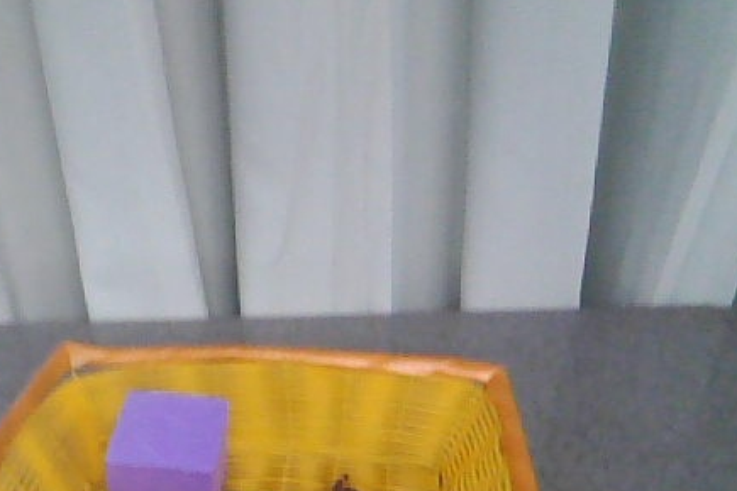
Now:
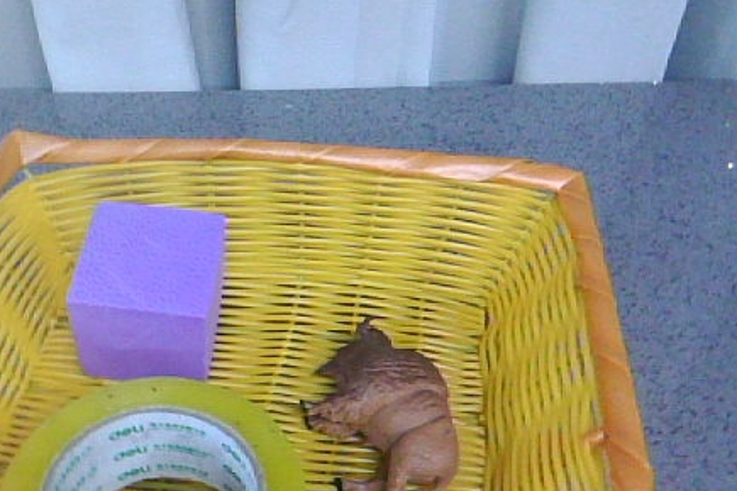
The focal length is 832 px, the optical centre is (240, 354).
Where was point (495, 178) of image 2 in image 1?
[437, 373]
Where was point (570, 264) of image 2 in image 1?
[497, 433]
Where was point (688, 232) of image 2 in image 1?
[603, 417]
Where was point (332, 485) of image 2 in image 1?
out of view
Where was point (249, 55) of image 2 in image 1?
[248, 291]
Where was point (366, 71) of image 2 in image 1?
[340, 301]
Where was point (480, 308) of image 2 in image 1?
[435, 473]
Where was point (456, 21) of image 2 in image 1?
[408, 263]
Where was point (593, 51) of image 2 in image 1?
[518, 284]
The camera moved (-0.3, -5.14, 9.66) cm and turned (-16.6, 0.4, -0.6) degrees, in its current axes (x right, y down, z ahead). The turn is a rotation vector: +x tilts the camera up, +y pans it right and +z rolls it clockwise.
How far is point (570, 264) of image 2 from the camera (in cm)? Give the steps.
Match in image 1: (497, 433)
Lens distortion: small
With the camera's turn undone = (497, 433) rotated by (16.6, -0.4, 0.6) degrees = (495, 192)
Disparity in x = 495 − 570 = -75 px
Pixels from centre = 495 − 240 = 255 px
Depth = (focal length × move right − pixels from centre × move ahead) / disparity = (832 × (-0.3) − 255 × 9.66) / (-75) = (-249.6 − 2463.3) / (-75) = -2712.9 / (-75) = 36.2 cm
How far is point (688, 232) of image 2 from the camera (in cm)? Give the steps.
Match in image 1: (603, 417)
Lens distortion: small
With the camera's turn undone = (603, 417) rotated by (16.6, -0.4, 0.6) degrees = (604, 177)
Disparity in x = 604 − 688 = -84 px
Pixels from centre = 604 − 240 = 364 px
Depth = (focal length × move right − pixels from centre × move ahead) / disparity = (832 × (-0.3) − 364 × 9.66) / (-84) = (-249.6 − 3516.24) / (-84) = -3765.84 / (-84) = 44.8 cm
